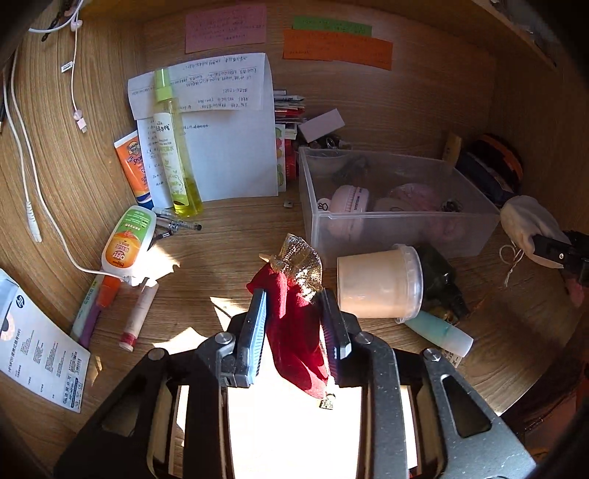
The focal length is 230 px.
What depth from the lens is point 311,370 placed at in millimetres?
98

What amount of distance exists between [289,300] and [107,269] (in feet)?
0.754

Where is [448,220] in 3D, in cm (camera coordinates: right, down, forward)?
(16.0, -1.8, 19.6)

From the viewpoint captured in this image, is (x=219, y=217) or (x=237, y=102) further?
(x=219, y=217)

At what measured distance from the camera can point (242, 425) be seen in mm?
122

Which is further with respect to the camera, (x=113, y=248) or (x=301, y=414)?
(x=113, y=248)

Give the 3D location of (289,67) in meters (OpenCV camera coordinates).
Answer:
(-0.009, -0.303, 0.320)

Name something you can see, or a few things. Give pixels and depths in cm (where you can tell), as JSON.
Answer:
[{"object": "small red bag", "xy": [295, 332], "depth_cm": 10.5}, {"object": "tall yellow-green bottle", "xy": [177, 162], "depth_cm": 25.3}, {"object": "white tub", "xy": [379, 284], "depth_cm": 15.8}, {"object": "pale blue tube", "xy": [438, 332], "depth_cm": 15.6}, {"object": "white cable", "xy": [56, 228]}, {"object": "wooden desk", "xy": [228, 258], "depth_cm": 25.0}]

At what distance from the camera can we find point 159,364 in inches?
2.30

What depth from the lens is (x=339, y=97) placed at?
364 mm

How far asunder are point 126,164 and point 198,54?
0.233 m

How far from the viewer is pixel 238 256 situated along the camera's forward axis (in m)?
0.254

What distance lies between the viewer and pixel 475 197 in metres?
0.247

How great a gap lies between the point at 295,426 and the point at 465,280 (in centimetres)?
24.4

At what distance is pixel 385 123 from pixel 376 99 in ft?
0.188

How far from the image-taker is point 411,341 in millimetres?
171

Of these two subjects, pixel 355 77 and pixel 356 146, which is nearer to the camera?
pixel 355 77

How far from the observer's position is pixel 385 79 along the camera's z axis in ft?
1.104
